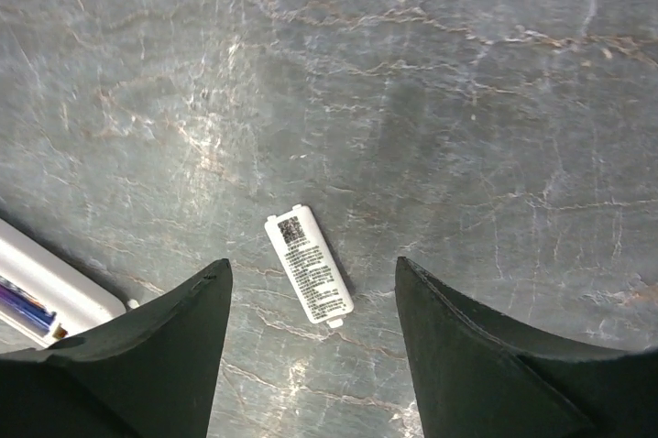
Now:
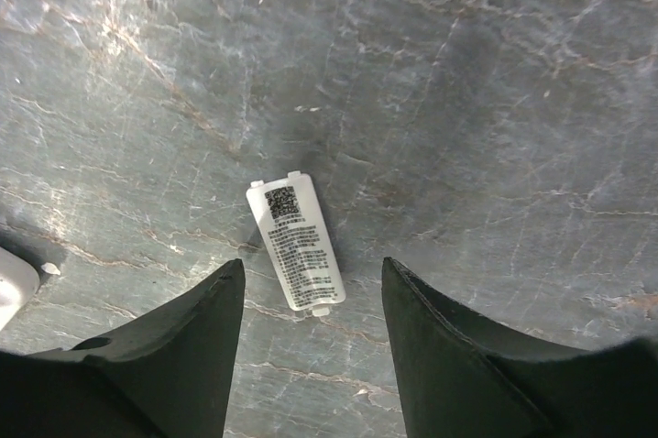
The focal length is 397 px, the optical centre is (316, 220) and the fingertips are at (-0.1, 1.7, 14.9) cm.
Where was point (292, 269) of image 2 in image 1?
[306, 285]
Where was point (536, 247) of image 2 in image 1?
[515, 248]
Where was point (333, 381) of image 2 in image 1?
[366, 405]
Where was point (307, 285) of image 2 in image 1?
[320, 299]
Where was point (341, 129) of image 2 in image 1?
[325, 168]
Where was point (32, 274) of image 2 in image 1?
[121, 307]
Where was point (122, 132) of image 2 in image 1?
[178, 191]
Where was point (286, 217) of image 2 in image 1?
[296, 242]
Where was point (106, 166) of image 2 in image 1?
[169, 217]
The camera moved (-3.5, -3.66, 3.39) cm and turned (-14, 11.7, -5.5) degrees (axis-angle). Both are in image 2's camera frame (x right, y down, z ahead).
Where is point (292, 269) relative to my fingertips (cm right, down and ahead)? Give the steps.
In image 1: (306, 285)
Lens distortion: small
Without the rotation = (306, 285) rotated by (14, -11.7, 5.5) degrees = (222, 182)
Disparity in y = 182 - 269 = -87 px
Pixels from centre = 182 - 220 = -38 px
Depth = (focal length * move down - pixels from centre * move ahead) / disparity = (397 * (-3.66) - (-38) * 3.39) / (-87) = (-1453.02 - (-128.82)) / (-87) = -1324.2 / (-87) = 15.2 cm
Right of the camera = (x - centre x) * depth / focal length = (292 - 316) * 15.2 / 397 = -0.9 cm
Down from the camera = (y - centre y) * depth / focal length = (269 - 220) * 15.2 / 397 = 1.9 cm
Offset = (right, down, depth) - fingertips = (-0.9, 1.9, 15.2) - (-0.1, 1.7, 14.9) = (-0.8, 0.2, 0.3) cm
Is that point where the fingertips would close? yes
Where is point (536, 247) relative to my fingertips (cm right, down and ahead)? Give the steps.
In image 1: (515, 248)
Lens distortion: small
Without the rotation = (515, 248) rotated by (14, -11.7, 5.5) degrees = (424, 166)
Disparity in x = 424 - 536 = -112 px
Pixels from centre = 424 - 316 = 108 px
Depth = (focal length * move right - pixels from centre * move ahead) / disparity = (397 * (-3.5) - 108 * 3.39) / (-112) = (-1389.5 - 366.12) / (-112) = -1755.62 / (-112) = 15.7 cm
Right of the camera = (x - centre x) * depth / focal length = (536 - 316) * 15.7 / 397 = 8.7 cm
Down from the camera = (y - centre y) * depth / focal length = (247 - 220) * 15.7 / 397 = 1.1 cm
Offset = (right, down, depth) - fingertips = (8.7, 1.1, 15.7) - (-0.1, 1.7, 14.9) = (8.8, -0.6, 0.8) cm
Is that point where the fingertips would close? no
